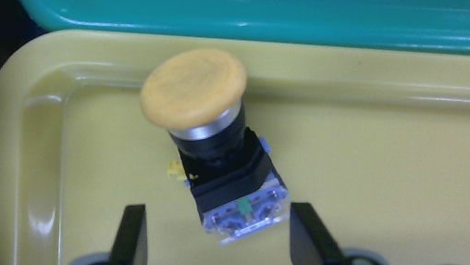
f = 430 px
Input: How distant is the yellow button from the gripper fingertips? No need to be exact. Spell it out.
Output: fifty-six millimetres
